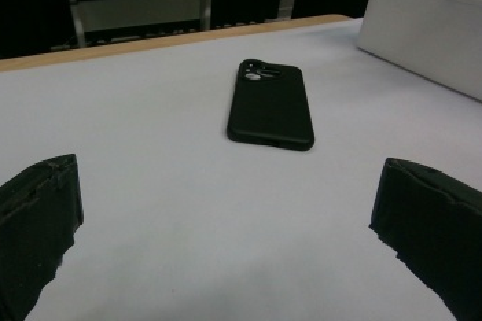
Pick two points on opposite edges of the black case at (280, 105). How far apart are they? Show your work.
Actual span ≈ 7.6 cm
Endpoints: (232, 98), (308, 109)
Span in pixels = √((308 − 232)² + (109 − 98)²) = 77 px
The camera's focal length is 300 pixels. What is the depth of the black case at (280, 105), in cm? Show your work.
Distance = focal length × actual span / span in pixels = 300 × 7.6 / 77 = 29.6 cm
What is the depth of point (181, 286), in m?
0.16
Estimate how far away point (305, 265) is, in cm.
17.5
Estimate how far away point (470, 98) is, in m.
0.35
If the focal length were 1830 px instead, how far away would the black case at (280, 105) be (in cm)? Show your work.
Distance = focal length × actual span / span in pixels = 1830 × 7.6 / 77 = 180.6 cm
